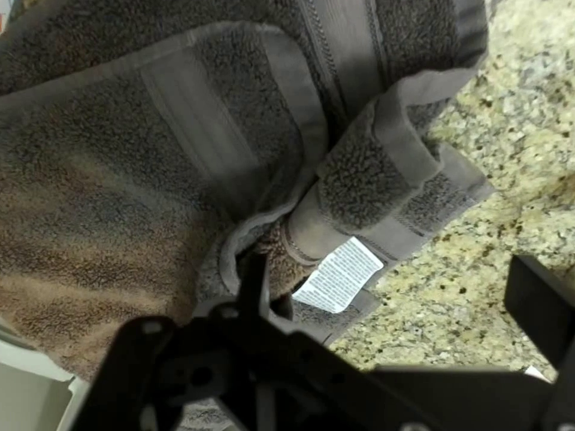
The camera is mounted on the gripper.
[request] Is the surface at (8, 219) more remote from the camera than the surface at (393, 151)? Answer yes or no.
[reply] Yes.
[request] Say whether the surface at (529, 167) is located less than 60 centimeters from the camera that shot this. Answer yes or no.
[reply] Yes.
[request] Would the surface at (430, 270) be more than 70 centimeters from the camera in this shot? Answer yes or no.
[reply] No.
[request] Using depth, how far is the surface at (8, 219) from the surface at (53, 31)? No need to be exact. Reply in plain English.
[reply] The actual distance between the surface at (8, 219) and the surface at (53, 31) is close to 14 centimeters.
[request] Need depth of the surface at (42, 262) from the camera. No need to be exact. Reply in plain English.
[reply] The distance from the camera to the surface at (42, 262) is 32 centimeters.
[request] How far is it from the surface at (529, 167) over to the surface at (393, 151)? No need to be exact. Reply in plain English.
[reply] As the crow flies, the surface at (529, 167) to the surface at (393, 151) is 14 centimeters.
